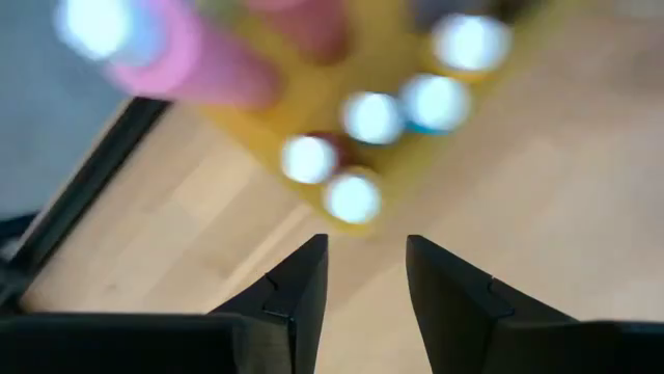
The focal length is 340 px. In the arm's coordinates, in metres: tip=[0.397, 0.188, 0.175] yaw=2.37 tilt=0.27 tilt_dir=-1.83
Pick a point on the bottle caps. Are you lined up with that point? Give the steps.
Bottle caps: pixel (353, 195)
Where the gripper would land: (372, 207)
Gap right in the image ≈ -0.011 m
Gap up in the image ≈ 0.007 m
Image right, in the arm's axes = (cos(yaw), sin(yaw)) = (cos(2.37), sin(2.37)) = (-0.717, 0.697)
Image up, in the arm's axes = (-sin(yaw), cos(yaw)) = (-0.697, -0.717)
Move = gap right × image right + gap up × image up = -0.011 × (-0.717, 0.697) + 0.007 × (-0.697, -0.717) = (0.003, -0.013) m
Target = tip + move = (0.397, 0.188) + (0.003, -0.013) = (0.400, 0.175) m
Length of the move = √(0.003² + (-0.013)²) = 0.013 m
Lined up (within 0.02 m)? 0.013 < 0.02, so yes
